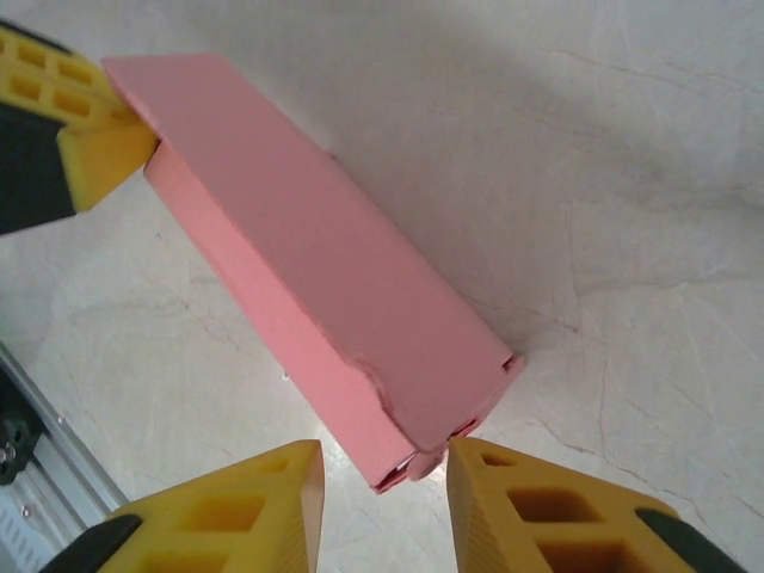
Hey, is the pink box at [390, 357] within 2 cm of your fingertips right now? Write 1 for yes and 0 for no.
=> 0
